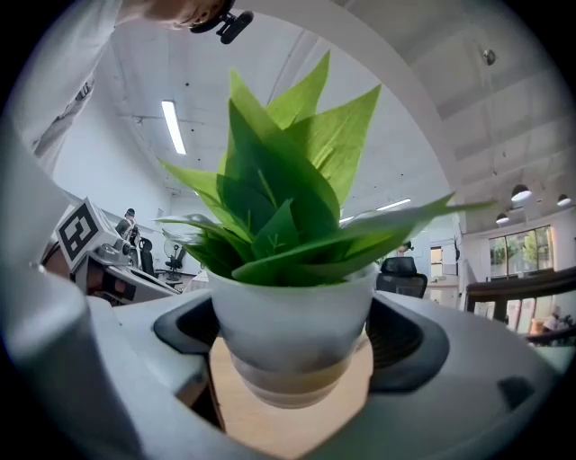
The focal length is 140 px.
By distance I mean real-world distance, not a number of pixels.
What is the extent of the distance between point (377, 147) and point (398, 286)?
10.119ft

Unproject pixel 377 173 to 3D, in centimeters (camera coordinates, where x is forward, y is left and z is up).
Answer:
(354.8, -252.5, 159.4)

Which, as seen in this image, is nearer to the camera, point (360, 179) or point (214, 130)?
point (214, 130)

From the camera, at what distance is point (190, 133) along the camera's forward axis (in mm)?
2232

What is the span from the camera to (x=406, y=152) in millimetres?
2511

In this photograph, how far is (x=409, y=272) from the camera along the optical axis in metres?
0.971

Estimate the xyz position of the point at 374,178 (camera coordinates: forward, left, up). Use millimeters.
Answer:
(3767, -2559, 1527)

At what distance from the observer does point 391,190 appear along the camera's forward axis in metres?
4.190

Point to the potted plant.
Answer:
[290,329]

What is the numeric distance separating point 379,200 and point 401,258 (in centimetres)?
464.1

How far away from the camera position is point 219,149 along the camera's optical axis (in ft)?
9.208

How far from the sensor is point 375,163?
314.6 centimetres

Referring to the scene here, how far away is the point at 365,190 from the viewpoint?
4511mm

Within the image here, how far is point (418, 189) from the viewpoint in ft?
12.059

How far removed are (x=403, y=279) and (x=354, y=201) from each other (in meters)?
4.779

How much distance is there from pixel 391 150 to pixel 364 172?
108.2 centimetres

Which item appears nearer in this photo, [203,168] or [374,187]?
[203,168]

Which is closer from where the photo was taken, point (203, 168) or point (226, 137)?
point (226, 137)
